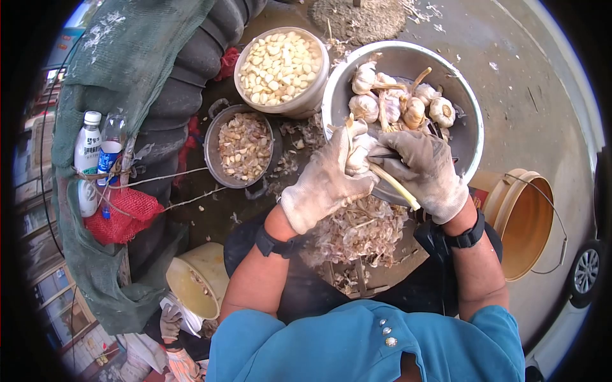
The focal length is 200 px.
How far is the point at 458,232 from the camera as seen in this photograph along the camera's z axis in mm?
196

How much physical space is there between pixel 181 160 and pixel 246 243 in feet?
2.32

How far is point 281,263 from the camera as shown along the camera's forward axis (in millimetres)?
260

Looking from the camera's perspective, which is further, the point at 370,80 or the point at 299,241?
the point at 370,80

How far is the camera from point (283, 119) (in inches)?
26.99

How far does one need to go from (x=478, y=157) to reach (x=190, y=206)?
1.15 m

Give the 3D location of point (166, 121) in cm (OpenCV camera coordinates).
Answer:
(-38.3, -19.2, 38.1)

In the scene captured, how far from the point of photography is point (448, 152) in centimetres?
17.4

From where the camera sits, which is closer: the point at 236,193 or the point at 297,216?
the point at 297,216

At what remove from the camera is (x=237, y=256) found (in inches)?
11.80

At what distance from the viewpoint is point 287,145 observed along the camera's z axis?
27.81 inches

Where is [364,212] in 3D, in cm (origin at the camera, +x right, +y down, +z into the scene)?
(16.7, 5.8, 61.4)

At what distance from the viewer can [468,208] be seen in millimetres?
189

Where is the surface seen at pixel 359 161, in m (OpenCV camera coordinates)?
(0.058, -0.041, 0.236)

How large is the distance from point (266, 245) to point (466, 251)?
0.891ft

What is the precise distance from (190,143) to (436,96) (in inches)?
37.03

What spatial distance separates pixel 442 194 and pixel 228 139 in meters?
0.69

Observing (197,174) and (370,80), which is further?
(197,174)

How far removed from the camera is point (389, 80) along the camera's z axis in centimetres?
31.0

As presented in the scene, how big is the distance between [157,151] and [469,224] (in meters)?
0.67

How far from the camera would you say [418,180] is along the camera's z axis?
191mm

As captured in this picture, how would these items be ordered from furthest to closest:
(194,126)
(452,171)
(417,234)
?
1. (194,126)
2. (417,234)
3. (452,171)

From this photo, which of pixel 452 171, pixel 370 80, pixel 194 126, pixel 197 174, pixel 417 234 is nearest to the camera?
pixel 452 171
